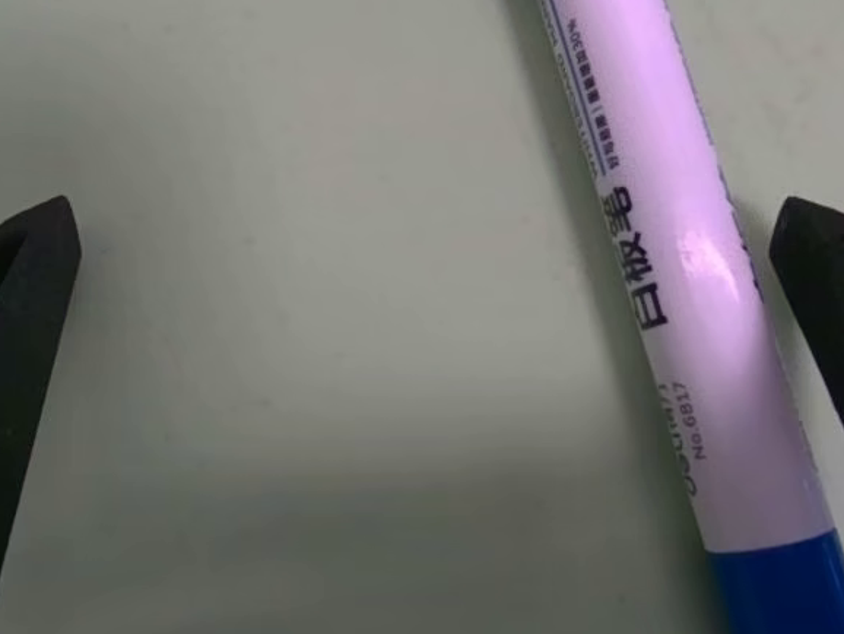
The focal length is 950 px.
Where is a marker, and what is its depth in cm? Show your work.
Position in the image: (662, 218)
Endpoints: (628, 295), (749, 256)
Apparent size = sqrt((749 - 628)^2 + (295 - 256)^2) = 127 px
Real size: about 1.6 cm
Distance from the camera = focal length * real size / apparent size = 950 * 1.6 / 127 = 12.0 cm
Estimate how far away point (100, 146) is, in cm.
13.8
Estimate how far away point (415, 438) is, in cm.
12.8
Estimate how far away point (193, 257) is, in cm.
13.4
